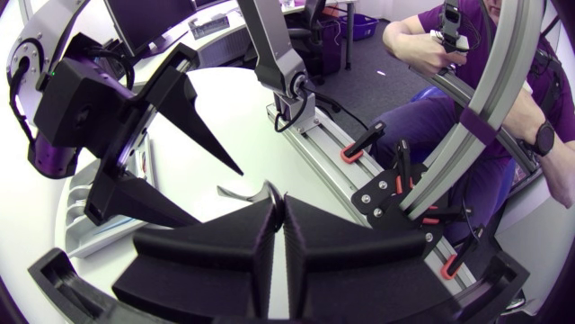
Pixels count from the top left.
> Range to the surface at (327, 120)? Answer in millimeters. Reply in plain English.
From where the picture was taken, the surface at (327, 120) is about 428 mm away.
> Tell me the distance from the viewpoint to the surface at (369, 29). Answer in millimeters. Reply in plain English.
The surface at (369, 29) has a depth from the camera of 2225 mm.
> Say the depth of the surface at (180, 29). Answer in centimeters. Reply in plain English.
The camera is separated from the surface at (180, 29) by 127.1 cm.
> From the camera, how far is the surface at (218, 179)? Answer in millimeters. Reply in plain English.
The surface at (218, 179) is at a depth of 397 mm.
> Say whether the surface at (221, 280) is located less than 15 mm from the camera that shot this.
no
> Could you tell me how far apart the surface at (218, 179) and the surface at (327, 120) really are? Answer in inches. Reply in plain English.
Straight-line distance, the surface at (218, 179) to the surface at (327, 120): 10.2 in.
